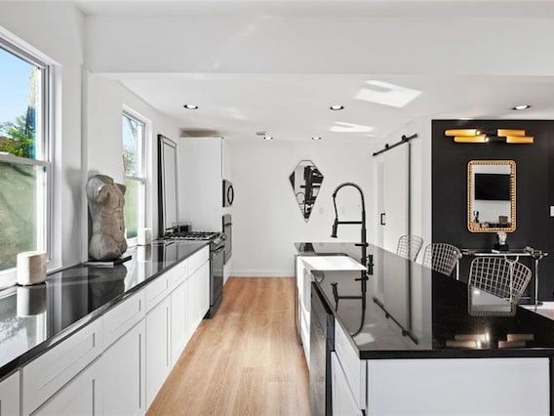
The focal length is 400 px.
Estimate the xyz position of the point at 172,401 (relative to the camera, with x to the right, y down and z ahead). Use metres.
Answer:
(-0.69, 1.27, 2.59)

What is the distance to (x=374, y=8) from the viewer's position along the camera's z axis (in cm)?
261

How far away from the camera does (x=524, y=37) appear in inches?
108

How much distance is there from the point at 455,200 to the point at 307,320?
3.12 m

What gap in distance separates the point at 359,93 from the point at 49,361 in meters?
3.38

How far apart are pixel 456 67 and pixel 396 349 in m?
2.28

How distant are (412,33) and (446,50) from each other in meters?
0.26

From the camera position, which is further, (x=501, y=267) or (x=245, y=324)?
(x=501, y=267)

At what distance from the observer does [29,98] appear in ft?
7.53

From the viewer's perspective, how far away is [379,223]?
7065mm

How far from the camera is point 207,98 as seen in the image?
405 centimetres

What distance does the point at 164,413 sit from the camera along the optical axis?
245 cm

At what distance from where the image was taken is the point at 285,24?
9.02 feet

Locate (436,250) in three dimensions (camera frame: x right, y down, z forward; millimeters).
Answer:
(1891, 504, 4738)

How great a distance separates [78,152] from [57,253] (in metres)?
0.69

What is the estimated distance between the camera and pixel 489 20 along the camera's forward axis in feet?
8.95

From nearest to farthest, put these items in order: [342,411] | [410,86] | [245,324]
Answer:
1. [342,411]
2. [410,86]
3. [245,324]

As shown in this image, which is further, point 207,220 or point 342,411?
point 207,220

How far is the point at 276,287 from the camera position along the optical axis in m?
6.18

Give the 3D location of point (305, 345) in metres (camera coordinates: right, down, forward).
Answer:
(0.22, 1.05, 3.06)

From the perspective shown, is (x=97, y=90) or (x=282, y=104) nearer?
(x=97, y=90)

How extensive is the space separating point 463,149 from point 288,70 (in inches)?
132

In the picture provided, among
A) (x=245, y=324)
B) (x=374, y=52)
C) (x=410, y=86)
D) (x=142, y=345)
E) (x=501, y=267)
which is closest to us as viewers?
(x=142, y=345)
